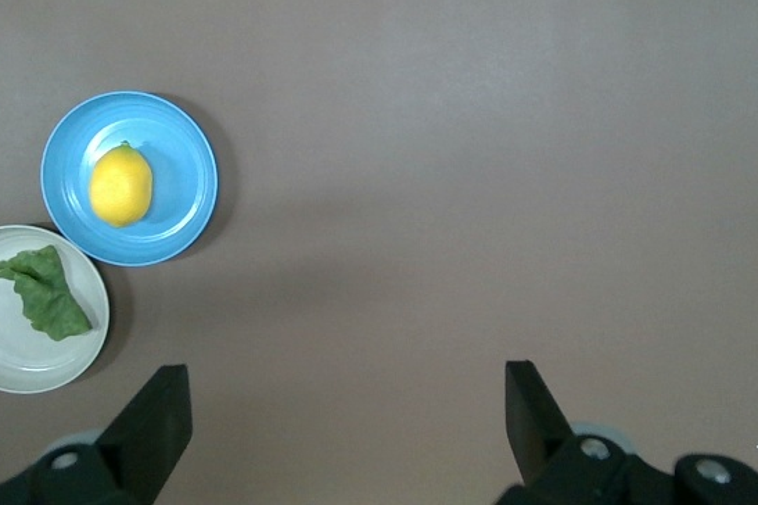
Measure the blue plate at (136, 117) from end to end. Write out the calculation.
Physical size ~ 19.6 cm
Opposite edges: (42, 178), (216, 178)
Size in the image = 216 - 42 = 174 px
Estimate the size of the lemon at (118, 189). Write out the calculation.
Physical size ~ 7.4 cm
Opposite edges: (95, 213), (146, 162)
Size in the image = sqrt((146 - 95)**2 + (213 - 162)**2) = 72 px
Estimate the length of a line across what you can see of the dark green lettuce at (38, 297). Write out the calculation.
Physical size ~ 11.0 cm
Opposite edges: (19, 253), (58, 340)
Size in the image = sqrt((58 - 19)**2 + (340 - 253)**2) = 95 px
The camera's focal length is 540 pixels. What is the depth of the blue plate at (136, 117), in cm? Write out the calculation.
Depth = focal length * physical size / size in the image = 540 * 19.6 / 174 = 60.8 cm
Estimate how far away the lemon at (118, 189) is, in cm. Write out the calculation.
Depth = focal length * physical size / size in the image = 540 * 7.4 / 72 = 55.5 cm
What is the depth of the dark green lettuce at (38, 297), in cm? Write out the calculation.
Depth = focal length * physical size / size in the image = 540 * 11.0 / 95 = 62.5 cm
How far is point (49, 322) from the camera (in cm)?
61.2
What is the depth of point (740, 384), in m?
0.654
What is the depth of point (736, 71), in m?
0.620
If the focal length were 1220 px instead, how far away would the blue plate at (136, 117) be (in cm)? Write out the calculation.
Depth = focal length * physical size / size in the image = 1220 * 19.6 / 174 = 137.4 cm
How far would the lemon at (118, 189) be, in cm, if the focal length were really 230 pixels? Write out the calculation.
Depth = focal length * physical size / size in the image = 230 * 7.4 / 72 = 23.6 cm
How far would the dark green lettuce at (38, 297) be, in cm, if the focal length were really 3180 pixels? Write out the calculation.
Depth = focal length * physical size / size in the image = 3180 * 11.0 / 95 = 368.2 cm
